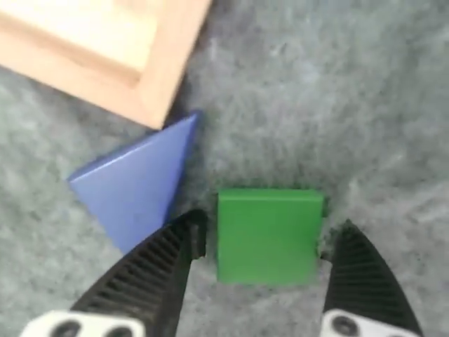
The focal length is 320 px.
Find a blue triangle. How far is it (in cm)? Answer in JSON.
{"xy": [137, 185], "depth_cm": 10.3}
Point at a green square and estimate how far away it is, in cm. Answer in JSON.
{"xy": [270, 235], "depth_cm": 11.1}
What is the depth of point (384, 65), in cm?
9.7
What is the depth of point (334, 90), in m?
0.101
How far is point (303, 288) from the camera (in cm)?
13.1
